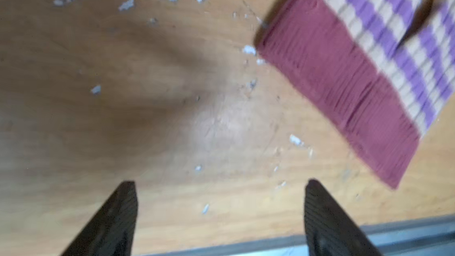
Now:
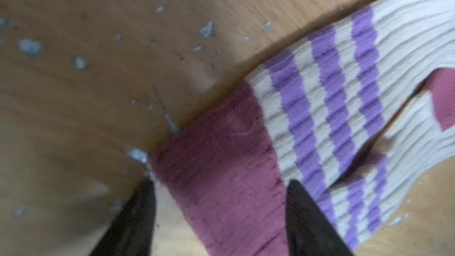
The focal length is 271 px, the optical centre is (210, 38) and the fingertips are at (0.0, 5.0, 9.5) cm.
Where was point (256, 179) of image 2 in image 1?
[335, 46]
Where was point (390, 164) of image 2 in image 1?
out of view
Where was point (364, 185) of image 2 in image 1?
[434, 31]
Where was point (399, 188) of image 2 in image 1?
out of view
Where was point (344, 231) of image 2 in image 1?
[432, 79]
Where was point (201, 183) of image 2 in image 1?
[296, 53]
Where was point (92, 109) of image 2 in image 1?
[214, 25]
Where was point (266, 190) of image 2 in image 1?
[346, 53]
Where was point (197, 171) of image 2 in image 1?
[289, 44]
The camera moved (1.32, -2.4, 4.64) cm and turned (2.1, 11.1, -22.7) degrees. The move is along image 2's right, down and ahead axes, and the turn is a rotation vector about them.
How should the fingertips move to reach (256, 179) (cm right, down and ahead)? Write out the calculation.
Match in image 1: (335, 46)
Lens distortion: small, but non-square pixels can throw off triangulation
Depth ≈ 11.1 cm
Right of the camera ≈ 1.9 cm
Down from the camera ≈ 5.4 cm
From the fingertips = (right, down, depth) - fingertips = (1.9, 5.4, 11.1) - (0.0, 5.0, 9.5) = (1.9, 0.4, 1.6) cm
Would closing now pinch that exact spot? maybe
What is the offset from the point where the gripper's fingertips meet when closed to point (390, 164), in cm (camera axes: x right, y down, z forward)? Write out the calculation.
Match in image 1: out of view, so can't triangulate
Depth ≈ 16.1 cm
Right of the camera ≈ 10.7 cm
Down from the camera ≈ 7.0 cm
From the fingertips = (right, down, depth) - fingertips = (10.7, 7.0, 16.1) - (0.0, 5.0, 9.5) = (10.7, 2.0, 6.6) cm
Would closing now pinch that exact spot? no
